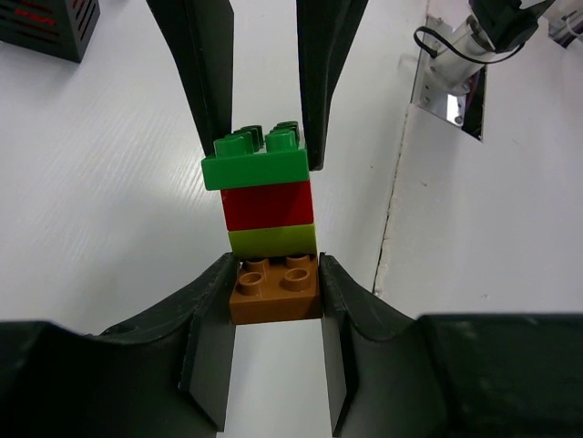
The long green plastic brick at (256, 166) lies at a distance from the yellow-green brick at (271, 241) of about 1.3 inches.
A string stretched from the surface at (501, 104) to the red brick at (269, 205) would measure 24.0 inches.
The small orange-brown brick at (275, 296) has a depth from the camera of 4.7 inches.
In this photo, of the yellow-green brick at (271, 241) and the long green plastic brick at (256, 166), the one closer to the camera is the long green plastic brick.
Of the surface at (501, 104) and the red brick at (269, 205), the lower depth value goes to the red brick at (269, 205).
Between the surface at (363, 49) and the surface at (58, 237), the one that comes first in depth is the surface at (58, 237).
